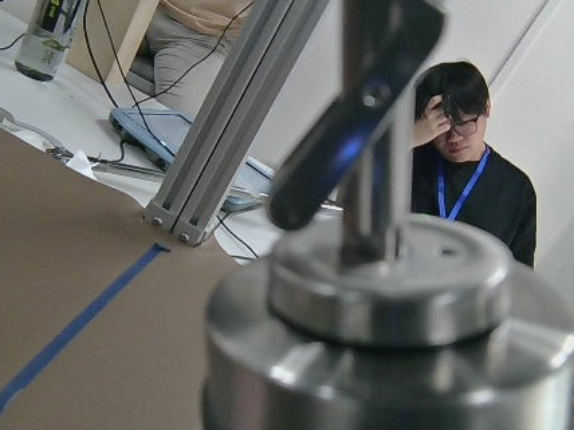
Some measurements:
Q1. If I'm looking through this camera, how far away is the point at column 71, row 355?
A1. Roughly 44.3cm.

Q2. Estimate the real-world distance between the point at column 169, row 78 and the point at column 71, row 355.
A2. Roughly 119.4cm.

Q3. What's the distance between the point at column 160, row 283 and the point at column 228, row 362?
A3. Roughly 42.8cm.

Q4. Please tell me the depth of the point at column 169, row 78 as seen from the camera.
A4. Roughly 154.5cm.

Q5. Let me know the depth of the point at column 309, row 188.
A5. Roughly 16.2cm.

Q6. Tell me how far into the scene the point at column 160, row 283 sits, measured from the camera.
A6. Roughly 57.2cm.

